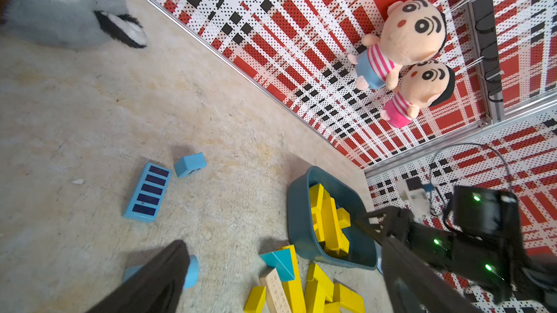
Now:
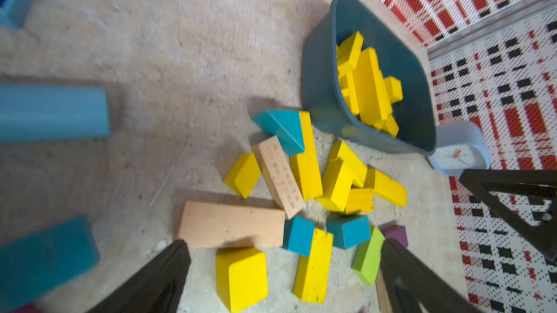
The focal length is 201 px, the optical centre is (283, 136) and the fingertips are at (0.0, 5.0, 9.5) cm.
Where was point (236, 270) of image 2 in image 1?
out of view
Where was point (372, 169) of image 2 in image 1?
[337, 283]
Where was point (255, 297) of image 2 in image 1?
out of view
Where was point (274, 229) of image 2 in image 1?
out of view
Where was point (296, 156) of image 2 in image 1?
[287, 282]
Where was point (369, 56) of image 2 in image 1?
[330, 203]
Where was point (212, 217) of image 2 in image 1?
out of view
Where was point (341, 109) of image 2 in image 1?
[314, 244]
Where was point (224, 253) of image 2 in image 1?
out of view
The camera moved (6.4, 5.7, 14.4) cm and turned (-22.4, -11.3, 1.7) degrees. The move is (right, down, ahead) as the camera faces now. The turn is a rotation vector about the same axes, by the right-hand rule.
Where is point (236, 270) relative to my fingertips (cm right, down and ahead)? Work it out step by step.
Same point in image 1: out of view, so can't triangulate
Estimated depth ≈ 14.1 cm
Right of the camera ≈ -3.3 cm
Down from the camera ≈ 8.8 cm
Offset = (right, down, depth) - fingertips = (-3.3, 8.8, 14.1) - (0.0, 5.0, 9.5) = (-3.3, 3.8, 4.6) cm
Between the fingers? no
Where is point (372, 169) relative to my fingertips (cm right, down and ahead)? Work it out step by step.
Same point in image 1: (337, 283)
Lens distortion: small, but non-square pixels can throw off triangulation
Estimated depth ≈ 29.9 cm
Right of the camera ≈ 13.3 cm
Down from the camera ≈ 4.7 cm
Offset = (right, down, depth) - fingertips = (13.3, 4.7, 29.9) - (0.0, 5.0, 9.5) = (13.3, -0.3, 20.4) cm
Between the fingers? no
